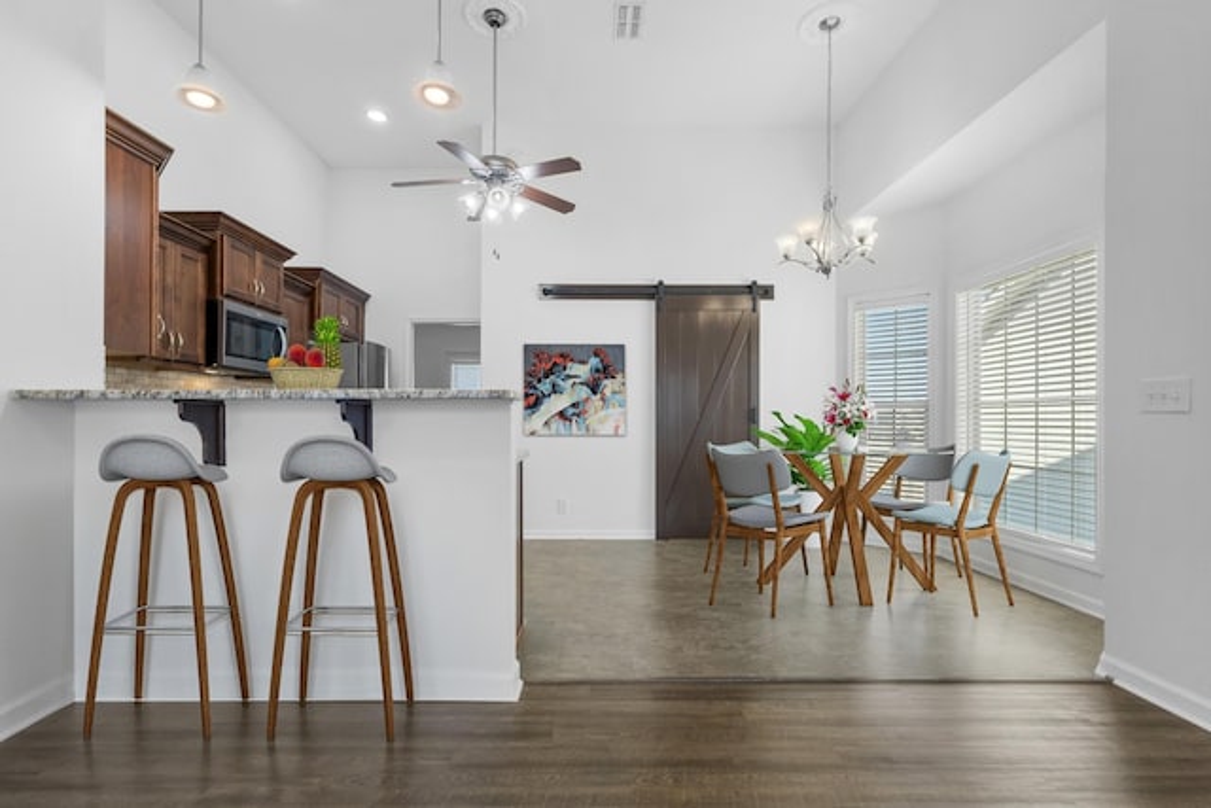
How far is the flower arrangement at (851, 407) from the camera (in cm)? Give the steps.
Endpoints: (848, 379), (848, 434)
True size ~ 33.1 cm
Size in the image = 434 - 379 = 55 px
Focal length ~ 600 px
Depth = focal length * true size / size in the image = 600 * 33.1 / 55 = 361.1 cm
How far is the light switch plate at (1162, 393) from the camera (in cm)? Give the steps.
Endpoints: (1140, 395), (1191, 395)
True size ~ 18.6 cm
Size in the image = 1191 - 1140 = 51 px
Depth = focal length * true size / size in the image = 600 * 18.6 / 51 = 218.8 cm
